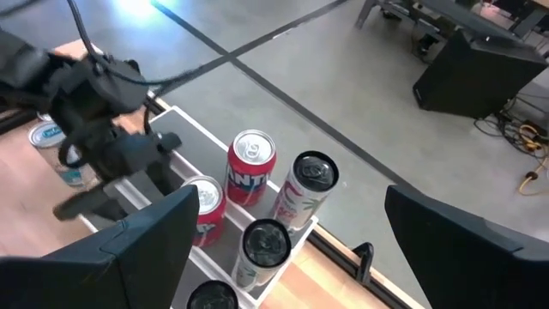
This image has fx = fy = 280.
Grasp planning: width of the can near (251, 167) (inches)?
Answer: 2.4 inches
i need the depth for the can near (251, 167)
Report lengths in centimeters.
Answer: 35.2 centimeters
